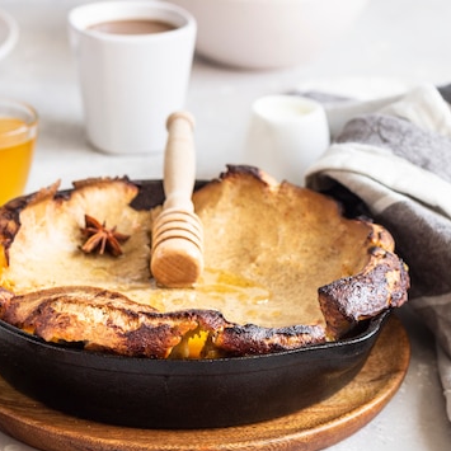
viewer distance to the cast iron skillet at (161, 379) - 76.0 cm
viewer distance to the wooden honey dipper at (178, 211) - 86.3 cm
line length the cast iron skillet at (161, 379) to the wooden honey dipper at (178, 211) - 13.0 cm
